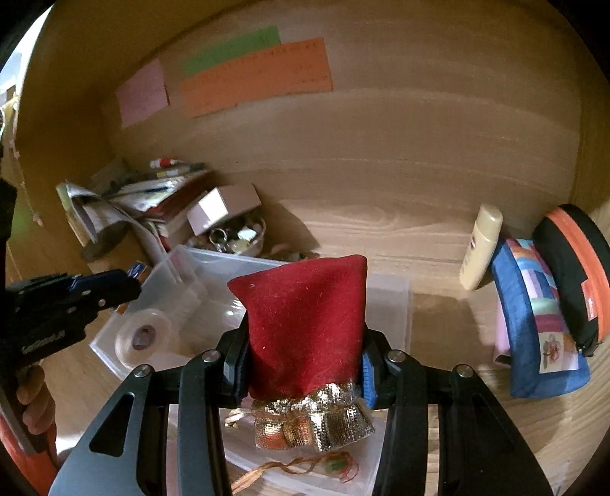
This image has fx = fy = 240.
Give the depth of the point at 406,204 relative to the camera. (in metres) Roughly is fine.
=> 0.25 metres
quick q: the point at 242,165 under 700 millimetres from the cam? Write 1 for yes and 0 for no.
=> 1
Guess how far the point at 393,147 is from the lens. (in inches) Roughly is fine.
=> 9 inches
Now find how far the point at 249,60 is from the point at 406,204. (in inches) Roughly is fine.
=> 10 inches
